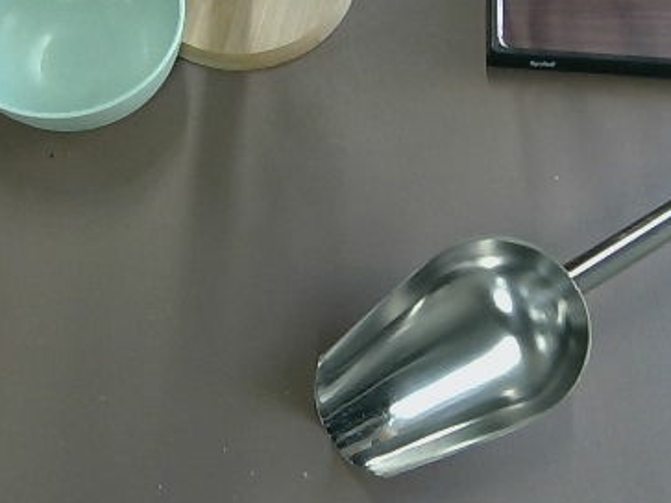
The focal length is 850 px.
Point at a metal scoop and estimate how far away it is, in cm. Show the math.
Location: (475, 344)
Opposite edges: (481, 240), (570, 387)
Apparent size = sqrt((570 - 481)**2 + (387 - 240)**2) = 172 px
Physical size ~ 8.7 cm
Depth = focal length * physical size / apparent size = 850 * 8.7 / 172 = 43.0 cm
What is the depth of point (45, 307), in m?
0.48
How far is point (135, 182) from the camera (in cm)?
50.4
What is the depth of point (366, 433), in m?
0.44
